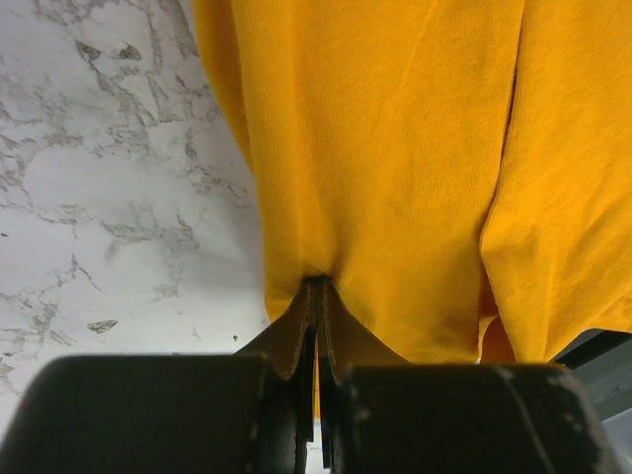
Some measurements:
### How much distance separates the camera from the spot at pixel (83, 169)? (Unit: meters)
Somewhere near 0.105 m.

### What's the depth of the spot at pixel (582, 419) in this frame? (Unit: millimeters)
The camera is 31 mm from the spot at pixel (582, 419).

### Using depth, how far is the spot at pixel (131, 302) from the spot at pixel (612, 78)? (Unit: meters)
They're about 0.174 m apart.

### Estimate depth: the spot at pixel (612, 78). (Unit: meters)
That's 0.115 m.

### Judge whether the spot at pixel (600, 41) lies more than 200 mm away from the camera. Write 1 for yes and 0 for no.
0

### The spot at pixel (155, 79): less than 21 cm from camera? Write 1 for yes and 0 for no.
1

